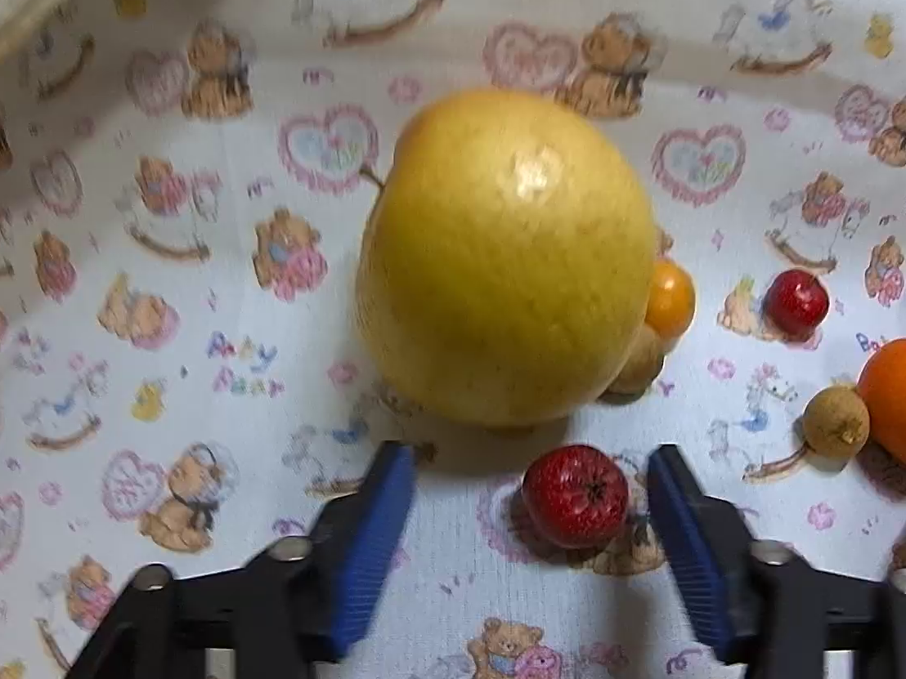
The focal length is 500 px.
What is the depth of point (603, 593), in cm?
11.8
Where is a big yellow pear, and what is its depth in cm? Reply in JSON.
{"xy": [508, 260], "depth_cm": 9.7}
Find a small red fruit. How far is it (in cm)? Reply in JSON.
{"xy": [575, 497], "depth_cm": 11.6}
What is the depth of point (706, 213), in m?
0.181
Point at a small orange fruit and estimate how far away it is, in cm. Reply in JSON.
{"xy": [671, 297], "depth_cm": 16.4}
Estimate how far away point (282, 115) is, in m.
0.145
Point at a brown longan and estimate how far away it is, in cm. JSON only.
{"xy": [836, 423], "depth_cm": 13.4}
